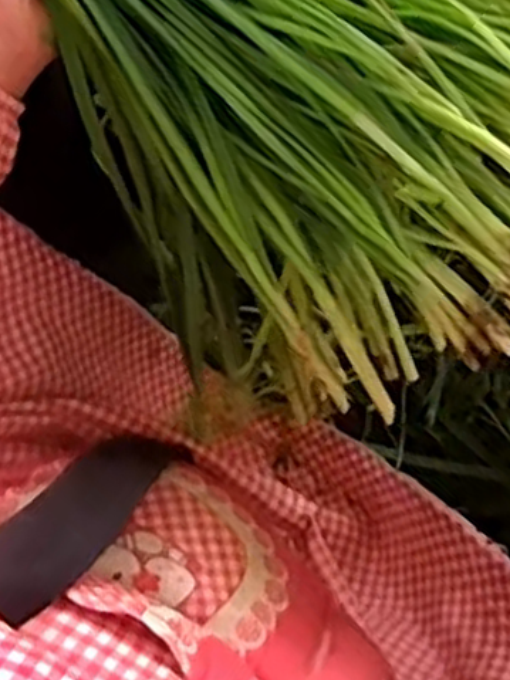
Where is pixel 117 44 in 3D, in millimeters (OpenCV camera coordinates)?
(-51, -110, 327)

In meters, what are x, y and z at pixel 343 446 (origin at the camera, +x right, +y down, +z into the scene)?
(0.048, 0.055, 0.538)

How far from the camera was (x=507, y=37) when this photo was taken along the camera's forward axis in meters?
0.315

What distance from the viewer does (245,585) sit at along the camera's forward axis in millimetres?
369

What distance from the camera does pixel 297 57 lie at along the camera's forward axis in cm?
31.2

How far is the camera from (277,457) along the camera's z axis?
550 millimetres

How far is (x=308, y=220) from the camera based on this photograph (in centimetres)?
37.5

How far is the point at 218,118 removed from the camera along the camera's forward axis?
1.096 ft

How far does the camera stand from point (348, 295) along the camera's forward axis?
0.400 meters

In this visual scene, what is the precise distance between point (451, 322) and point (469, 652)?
160mm

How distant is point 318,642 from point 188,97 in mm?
209

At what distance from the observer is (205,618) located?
1.163 feet

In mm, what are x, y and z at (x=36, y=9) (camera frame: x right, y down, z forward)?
(-83, -125, 328)

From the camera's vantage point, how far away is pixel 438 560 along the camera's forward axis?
1.586 ft
